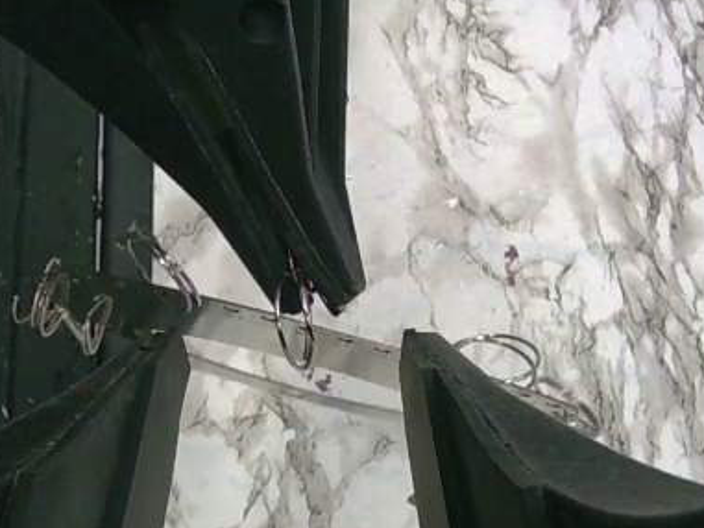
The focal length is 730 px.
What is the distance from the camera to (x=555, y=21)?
0.480m

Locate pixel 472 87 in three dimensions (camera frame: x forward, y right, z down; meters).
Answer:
(0.458, 0.075, -0.111)

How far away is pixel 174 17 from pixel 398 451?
0.311 metres

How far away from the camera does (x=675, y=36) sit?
1.612 feet

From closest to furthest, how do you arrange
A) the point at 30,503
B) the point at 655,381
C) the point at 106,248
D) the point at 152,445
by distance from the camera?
the point at 30,503, the point at 152,445, the point at 106,248, the point at 655,381

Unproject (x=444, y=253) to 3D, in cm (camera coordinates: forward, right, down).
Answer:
(42.7, 5.4, -0.6)

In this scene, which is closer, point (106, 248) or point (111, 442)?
point (111, 442)

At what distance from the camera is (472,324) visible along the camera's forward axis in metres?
0.419

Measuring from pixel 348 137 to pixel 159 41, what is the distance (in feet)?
1.039

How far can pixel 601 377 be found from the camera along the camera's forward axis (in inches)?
16.66

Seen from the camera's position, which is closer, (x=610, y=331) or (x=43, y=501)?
(x=43, y=501)

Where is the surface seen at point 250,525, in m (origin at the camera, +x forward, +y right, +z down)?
(0.374, -0.053, 0.135)

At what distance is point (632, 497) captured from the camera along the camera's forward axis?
6.7 cm

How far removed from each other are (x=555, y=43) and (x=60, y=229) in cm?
33.0

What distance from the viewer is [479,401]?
0.330 feet

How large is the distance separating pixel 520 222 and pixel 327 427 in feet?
0.548

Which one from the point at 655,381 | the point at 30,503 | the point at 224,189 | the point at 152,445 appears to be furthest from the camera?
the point at 655,381

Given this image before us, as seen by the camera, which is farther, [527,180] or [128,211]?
[527,180]

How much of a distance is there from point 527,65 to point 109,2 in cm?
39.6

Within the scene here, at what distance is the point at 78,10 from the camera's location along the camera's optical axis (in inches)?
4.29

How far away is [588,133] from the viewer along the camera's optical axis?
462 mm

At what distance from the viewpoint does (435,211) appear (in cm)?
43.3

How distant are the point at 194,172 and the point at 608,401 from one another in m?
0.343
